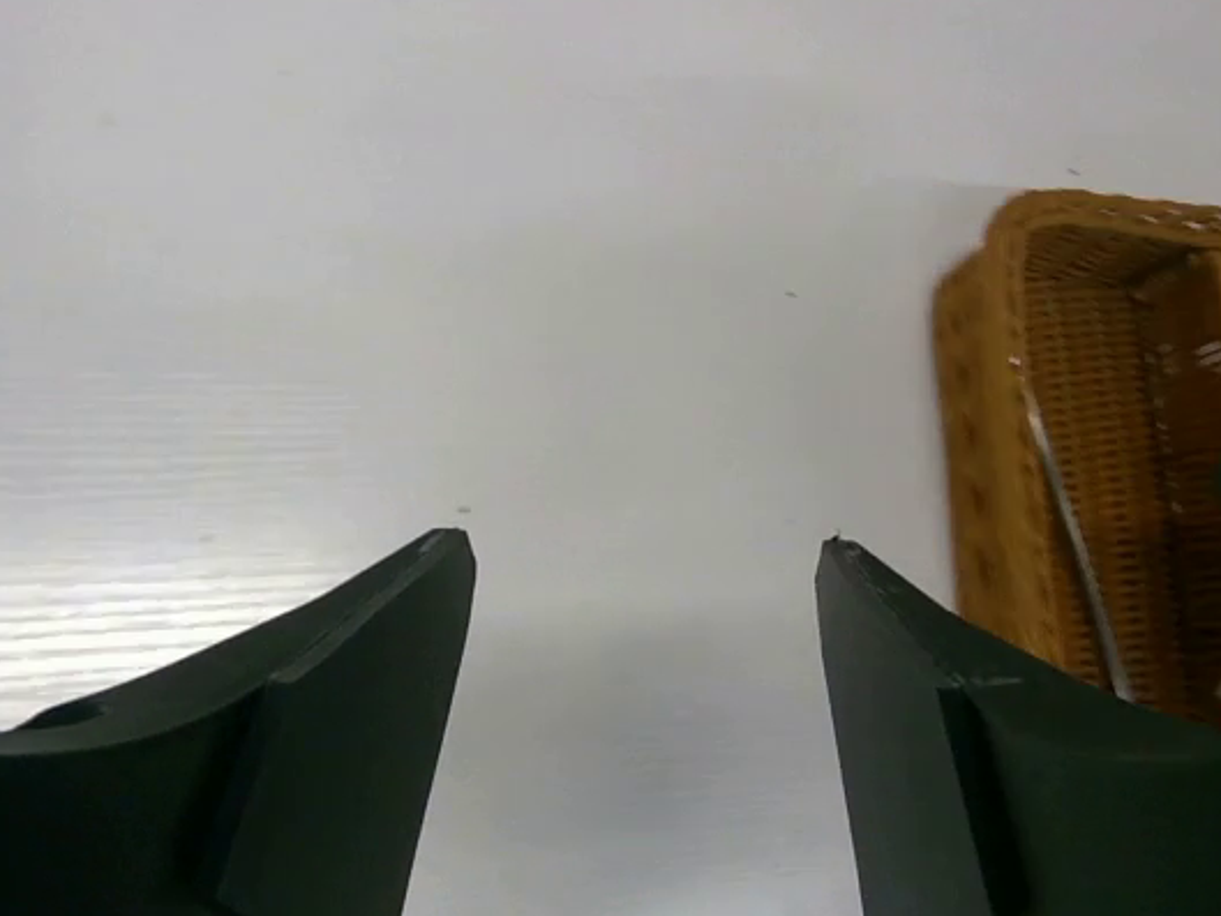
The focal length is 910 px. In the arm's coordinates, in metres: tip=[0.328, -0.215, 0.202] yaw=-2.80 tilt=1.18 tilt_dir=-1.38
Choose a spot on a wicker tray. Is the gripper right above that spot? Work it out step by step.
Wicker tray: pixel (1051, 308)
Spot straight below the gripper: (475, 633)
Offset right in the picture ≈ 0.254 m
Offset up in the picture ≈ 0.158 m
Picture right, in the arm's axes = (cos(yaw), sin(yaw)) = (cos(-2.80), sin(-2.80)) = (-0.942, -0.335)
Picture up, in the arm's axes = (-sin(yaw), cos(yaw)) = (0.335, -0.942)
Move = offset right · picture right + offset up · picture up = 0.254 · (-0.942, -0.335) + 0.158 · (0.335, -0.942) = (-0.186, -0.234) m
Goal = tip + move = (0.328, -0.215) + (-0.186, -0.234) = (0.142, -0.449) m
Distance to move = √((-0.186)² + (-0.234)²) = 0.299 m
Lined up (within 0.02 m)? 0.299 ≥ 0.02, so no
